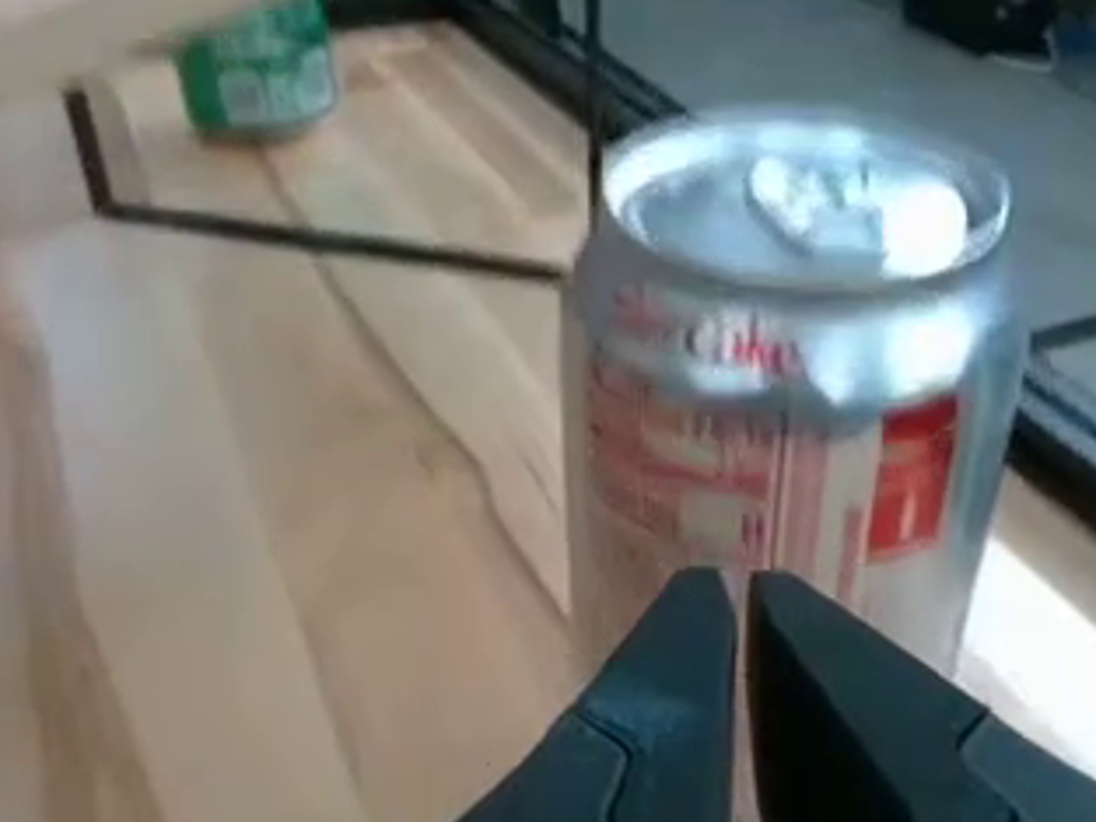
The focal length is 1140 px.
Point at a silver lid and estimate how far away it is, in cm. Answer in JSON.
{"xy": [786, 197], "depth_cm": 15.0}
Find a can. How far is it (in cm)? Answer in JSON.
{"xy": [793, 334], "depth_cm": 13.6}
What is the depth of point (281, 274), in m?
0.40
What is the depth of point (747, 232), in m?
0.14
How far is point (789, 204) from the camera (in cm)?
14.9
